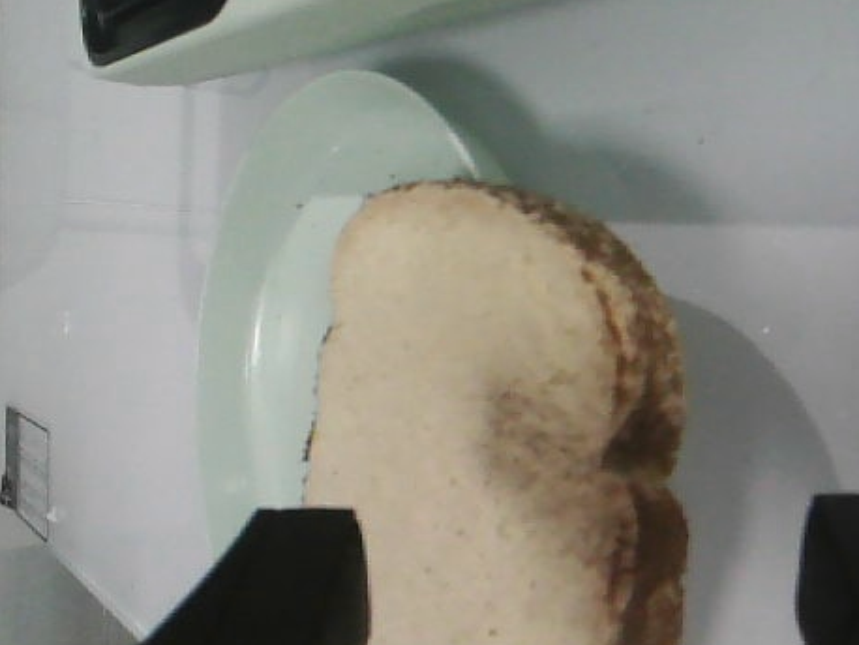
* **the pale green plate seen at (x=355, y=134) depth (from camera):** 24.9 centimetres.
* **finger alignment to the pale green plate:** 6.0 centimetres left, then 3.0 centimetres up.
